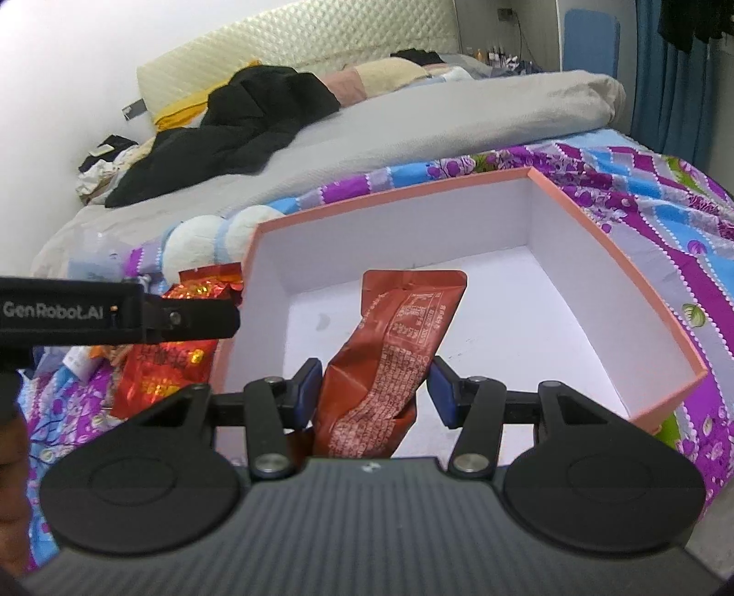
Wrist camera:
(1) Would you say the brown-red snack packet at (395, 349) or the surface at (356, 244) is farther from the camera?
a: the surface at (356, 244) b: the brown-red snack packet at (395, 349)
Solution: a
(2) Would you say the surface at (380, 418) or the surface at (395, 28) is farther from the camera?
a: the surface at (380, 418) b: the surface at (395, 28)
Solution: b
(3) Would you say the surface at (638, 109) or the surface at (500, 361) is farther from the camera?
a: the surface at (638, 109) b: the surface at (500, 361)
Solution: a
